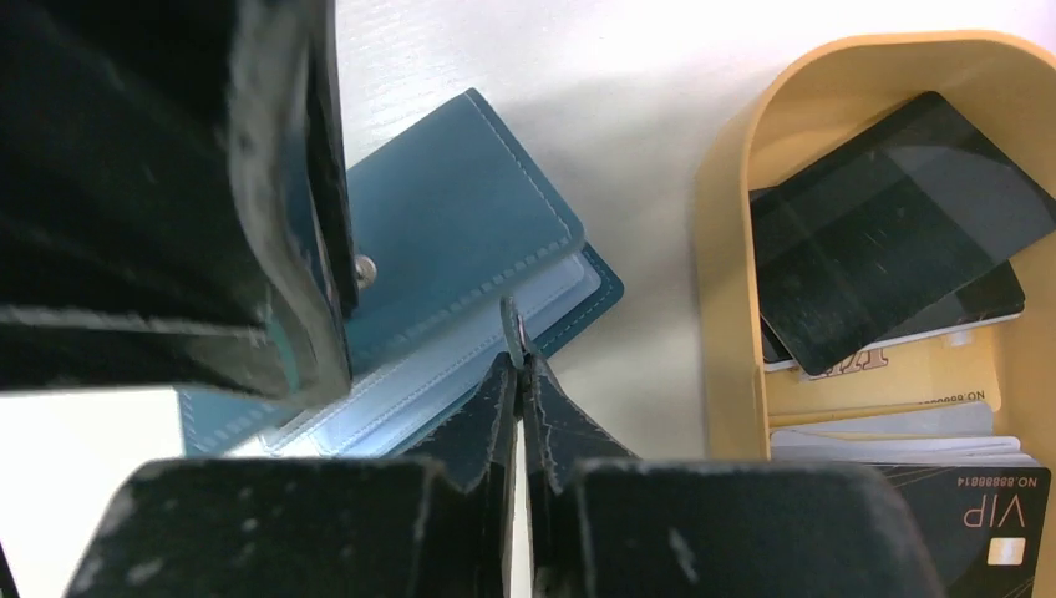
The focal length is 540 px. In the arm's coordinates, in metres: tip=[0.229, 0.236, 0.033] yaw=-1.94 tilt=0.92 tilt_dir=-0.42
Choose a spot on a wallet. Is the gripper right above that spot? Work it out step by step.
Wallet: pixel (471, 237)
Going straight down, the gripper lands at: (515, 354)
Gap right in the picture ≈ -0.013 m
Gap up in the picture ≈ 0.033 m
Picture right, in the arm's axes = (cos(yaw), sin(yaw)) = (cos(-1.94), sin(-1.94)) = (-0.361, -0.933)
Picture up, in the arm's axes = (-sin(yaw), cos(yaw)) = (0.933, -0.361)
Move = gap right × picture right + gap up × picture up = -0.013 × (-0.361, -0.933) + 0.033 × (0.933, -0.361) = (0.035, 0.000) m
Target = tip + move = (0.229, 0.236) + (0.035, 0.000) = (0.264, 0.236) m
Length of the move = √(0.035² + 0.000²) = 0.035 m
Lined up (within 0.02 m)? 0.035 ≥ 0.02, so no
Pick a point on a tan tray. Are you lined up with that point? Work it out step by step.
Tan tray: pixel (988, 69)
Going straight down, the gripper lands at: (515, 354)
Gap right in the picture ≈ 0.128 m
Gap up in the picture ≈ 0.081 m
Picture right, in the arm's axes = (cos(yaw), sin(yaw)) = (cos(-1.94), sin(-1.94)) = (-0.361, -0.933)
Picture up, in the arm's axes = (-sin(yaw), cos(yaw)) = (0.933, -0.361)
Move = gap right × picture right + gap up × picture up = 0.128 × (-0.361, -0.933) + 0.081 × (0.933, -0.361) = (0.029, -0.149) m
Target = tip + move = (0.229, 0.236) + (0.029, -0.149) = (0.258, 0.087) m
Length of the move = √(0.029² + (-0.149)²) = 0.152 m
Lined up (within 0.02 m)? 0.152 ≥ 0.02, so no
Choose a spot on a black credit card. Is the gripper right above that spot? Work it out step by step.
Black credit card: pixel (914, 208)
Going straight down, the gripper lands at: (515, 354)
Gap right in the picture ≈ 0.118 m
Gap up in the picture ≈ 0.045 m
Picture right, in the arm's axes = (cos(yaw), sin(yaw)) = (cos(-1.94), sin(-1.94)) = (-0.361, -0.933)
Picture up, in the arm's axes = (-sin(yaw), cos(yaw)) = (0.933, -0.361)
Move = gap right × picture right + gap up × picture up = 0.118 × (-0.361, -0.933) + 0.045 × (0.933, -0.361) = (-0.001, -0.126) m
Target = tip + move = (0.229, 0.236) + (-0.001, -0.126) = (0.228, 0.110) m
Length of the move = √((-0.001)² + (-0.126)²) = 0.126 m
Lined up (within 0.02 m)? 0.126 ≥ 0.02, so no
